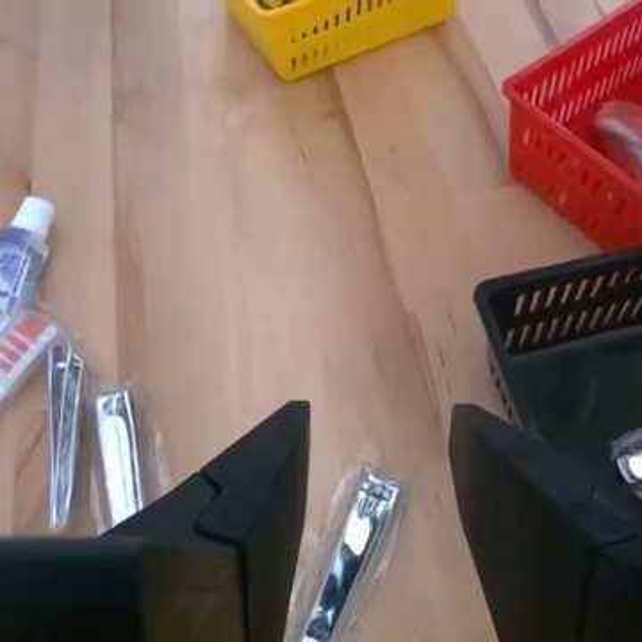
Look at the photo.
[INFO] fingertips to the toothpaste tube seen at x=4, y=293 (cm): 24.1
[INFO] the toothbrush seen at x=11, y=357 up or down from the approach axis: down
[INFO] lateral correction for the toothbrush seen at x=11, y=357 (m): 0.162 left
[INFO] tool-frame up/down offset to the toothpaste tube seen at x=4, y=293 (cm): 2.8 down
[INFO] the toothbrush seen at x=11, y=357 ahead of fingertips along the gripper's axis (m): 0.150
